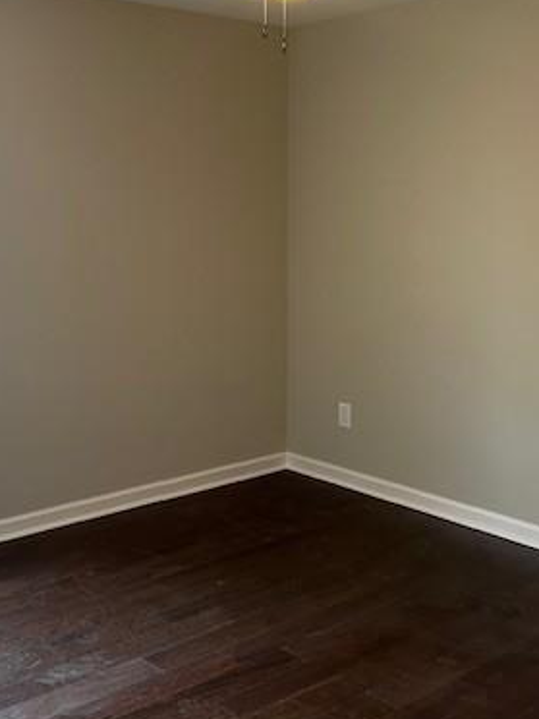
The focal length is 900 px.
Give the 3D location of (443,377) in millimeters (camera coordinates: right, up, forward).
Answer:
(812, -81, 4283)

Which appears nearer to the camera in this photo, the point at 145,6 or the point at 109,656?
the point at 109,656

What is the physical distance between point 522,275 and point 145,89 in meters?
1.93

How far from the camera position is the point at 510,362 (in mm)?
4002

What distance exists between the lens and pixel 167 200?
14.3 ft

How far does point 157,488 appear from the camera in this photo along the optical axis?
14.9 feet

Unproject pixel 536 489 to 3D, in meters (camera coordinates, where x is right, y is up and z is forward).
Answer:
(1.14, -0.55, 3.99)

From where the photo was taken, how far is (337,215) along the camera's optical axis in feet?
15.3

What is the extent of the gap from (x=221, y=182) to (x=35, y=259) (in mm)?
1102

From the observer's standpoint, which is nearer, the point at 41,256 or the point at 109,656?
the point at 109,656

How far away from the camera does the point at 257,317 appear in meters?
4.85

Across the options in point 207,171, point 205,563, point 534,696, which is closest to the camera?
point 534,696

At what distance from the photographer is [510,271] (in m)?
3.95

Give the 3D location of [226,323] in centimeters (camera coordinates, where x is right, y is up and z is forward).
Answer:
(-22, 19, 472)

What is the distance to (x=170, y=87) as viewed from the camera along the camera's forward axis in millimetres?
4276

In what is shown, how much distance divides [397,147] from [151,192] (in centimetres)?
120

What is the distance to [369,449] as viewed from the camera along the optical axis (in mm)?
4673

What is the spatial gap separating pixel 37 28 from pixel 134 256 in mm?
1120

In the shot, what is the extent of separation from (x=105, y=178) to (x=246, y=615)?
2.03m

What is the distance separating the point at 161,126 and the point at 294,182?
888mm

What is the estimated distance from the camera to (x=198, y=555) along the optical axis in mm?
3864

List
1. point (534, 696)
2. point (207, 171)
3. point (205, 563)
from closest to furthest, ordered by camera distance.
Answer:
point (534, 696) → point (205, 563) → point (207, 171)

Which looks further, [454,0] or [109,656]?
[454,0]
